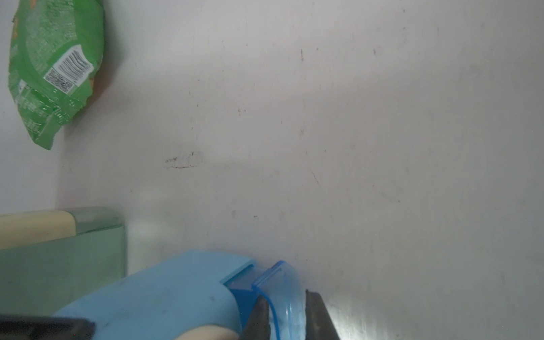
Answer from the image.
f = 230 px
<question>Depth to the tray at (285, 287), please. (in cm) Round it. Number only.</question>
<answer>11</answer>
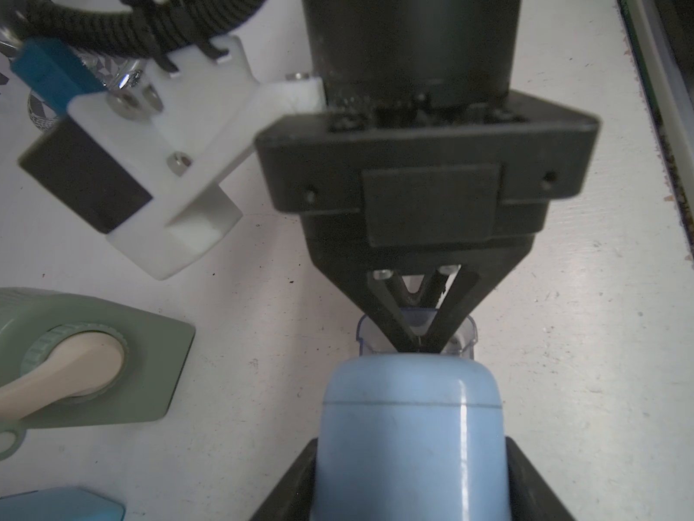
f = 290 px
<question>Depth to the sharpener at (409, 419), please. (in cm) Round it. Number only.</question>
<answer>7</answer>
